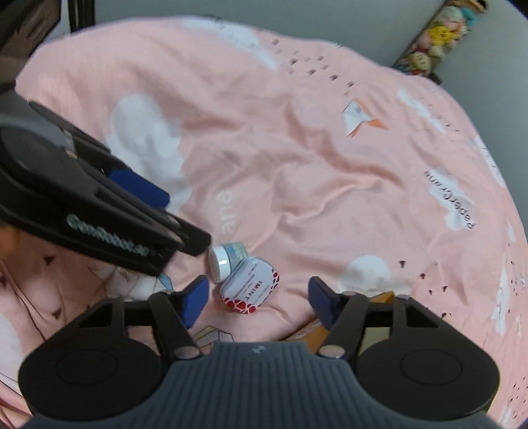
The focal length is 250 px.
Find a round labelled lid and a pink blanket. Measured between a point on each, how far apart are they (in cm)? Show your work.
Round labelled lid: pixel (218, 259), depth ≈ 24.7 cm
Pink blanket: pixel (347, 172), depth ≈ 34.7 cm
Difference across the image ≈ 20.5 cm
Depth difference = 34.7 - 24.7 = 10.0 cm
Distance = √(difference across the image² + depth difference²) = √(20.5² + 10.0²) = 22.8 cm
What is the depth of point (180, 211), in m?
0.261
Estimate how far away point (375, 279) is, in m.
0.273
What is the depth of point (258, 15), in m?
0.977
